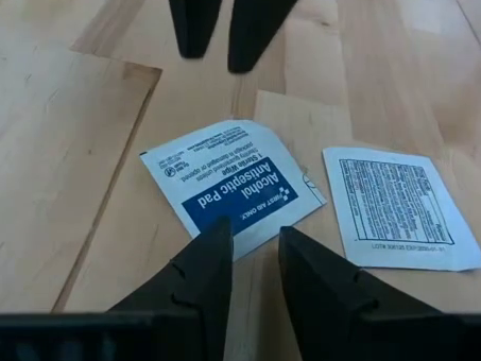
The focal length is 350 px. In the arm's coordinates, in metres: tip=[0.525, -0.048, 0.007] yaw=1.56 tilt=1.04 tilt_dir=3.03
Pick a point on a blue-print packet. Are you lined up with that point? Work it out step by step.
Blue-print packet: at (235, 188)
Spot straight below the gripper: (253, 239)
Offset right in the image ≈ -0.006 m
Offset up in the image ≈ 0.016 m
Image right, in the arm's axes = (cos(yaw), sin(yaw)) = (cos(1.56), sin(1.56)) = (0.011, 1.000)
Image up, in the arm's axes = (-sin(yaw), cos(yaw)) = (-1.000, 0.011)
Move = offset right * image right + offset up * image up = -0.006 * (0.011, 1.000) + 0.016 * (-1.000, 0.011) = (-0.016, -0.006) m
Target = tip + move = (0.525, -0.048) + (-0.016, -0.006) = (0.509, -0.054) m
Distance to move = sqrt((-0.016)^2 + (-0.006)^2) = 0.017 m
Lined up (within 0.02 m)? 0.017 < 0.02, so yes
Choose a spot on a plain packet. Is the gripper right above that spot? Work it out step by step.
Plain packet: at (398, 207)
Spot straight below the gripper: (253, 239)
Offset right in the image ≈ 0.051 m
Offset up in the image ≈ 0.013 m
Image right, in the arm's axes = (cos(yaw), sin(yaw)) = (cos(1.56), sin(1.56)) = (0.011, 1.000)
Image up, in the arm's axes = (-sin(yaw), cos(yaw)) = (-1.000, 0.011)
Move = offset right * image right + offset up * image up = 0.051 * (0.011, 1.000) + 0.013 * (-1.000, 0.011) = (-0.012, 0.051) m
Target = tip + move = (0.525, -0.048) + (-0.012, 0.051) = (0.513, 0.003) m
Distance to move = sqrt((-0.012)^2 + 0.051^2) = 0.052 m
Lined up (within 0.02 m)? 0.052 >= 0.02, so no
